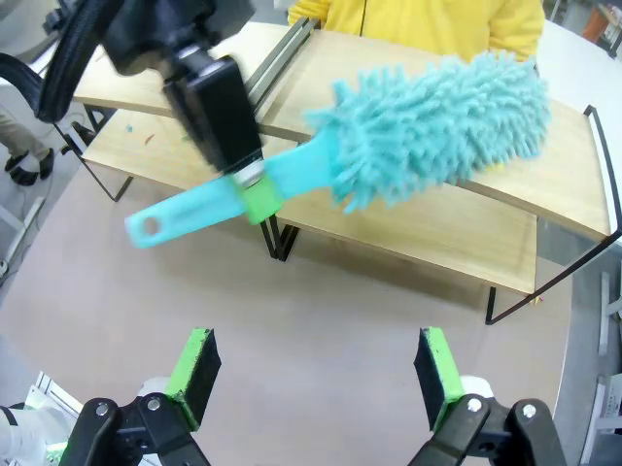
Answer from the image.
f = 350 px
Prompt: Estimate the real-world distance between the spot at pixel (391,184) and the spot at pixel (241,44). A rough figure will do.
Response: 30 centimeters

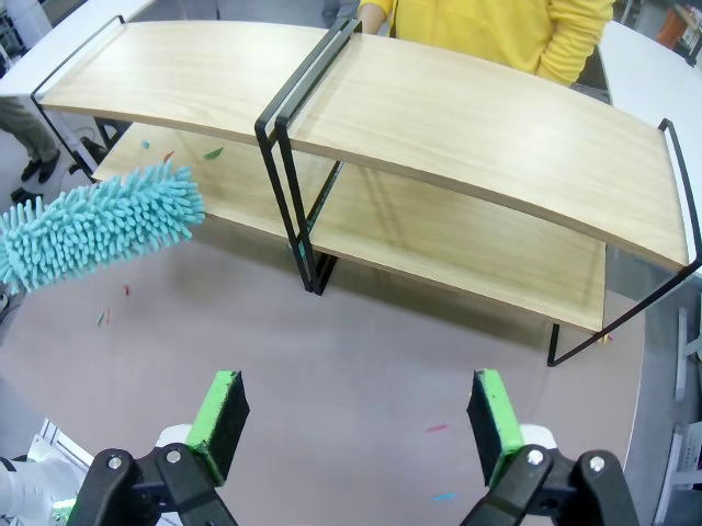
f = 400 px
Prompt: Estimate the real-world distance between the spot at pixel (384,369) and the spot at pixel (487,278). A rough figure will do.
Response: 21 centimeters

